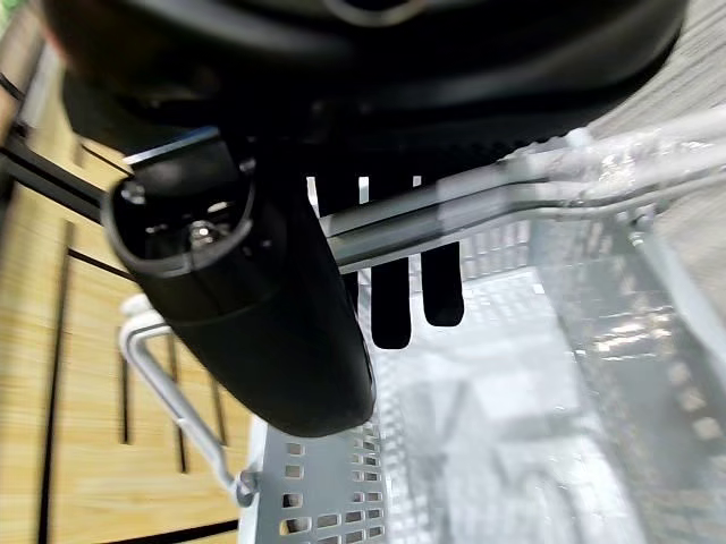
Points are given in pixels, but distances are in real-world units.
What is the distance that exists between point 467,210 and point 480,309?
0.924ft

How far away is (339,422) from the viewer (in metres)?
0.089

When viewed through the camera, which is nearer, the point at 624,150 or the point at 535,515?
the point at 624,150

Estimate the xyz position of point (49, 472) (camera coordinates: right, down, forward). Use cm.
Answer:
(-34.5, 20.9, 36.9)

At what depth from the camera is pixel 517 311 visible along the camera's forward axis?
339 mm

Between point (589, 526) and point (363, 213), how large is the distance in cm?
31.3

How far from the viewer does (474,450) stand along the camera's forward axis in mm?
302

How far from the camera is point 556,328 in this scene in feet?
1.103

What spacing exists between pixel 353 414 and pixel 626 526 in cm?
32.5

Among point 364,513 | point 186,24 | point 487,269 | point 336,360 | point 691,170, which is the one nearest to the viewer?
point 186,24

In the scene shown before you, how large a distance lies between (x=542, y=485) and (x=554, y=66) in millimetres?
340

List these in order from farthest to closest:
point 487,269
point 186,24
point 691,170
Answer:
point 487,269 > point 691,170 > point 186,24

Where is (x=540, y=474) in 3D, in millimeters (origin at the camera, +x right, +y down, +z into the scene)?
(153, 166, 294)

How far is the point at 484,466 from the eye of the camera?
1.060 feet

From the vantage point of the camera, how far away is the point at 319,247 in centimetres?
6.3

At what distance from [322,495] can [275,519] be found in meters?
0.039

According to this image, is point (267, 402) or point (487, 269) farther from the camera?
point (487, 269)

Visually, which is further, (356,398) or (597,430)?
(597,430)

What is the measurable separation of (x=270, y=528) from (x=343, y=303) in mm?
199

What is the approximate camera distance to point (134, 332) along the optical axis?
0.136 meters

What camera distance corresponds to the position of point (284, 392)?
0.237 feet

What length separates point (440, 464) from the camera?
31.0 cm

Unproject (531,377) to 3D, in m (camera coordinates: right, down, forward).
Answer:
(0.153, 0.087, 0.310)
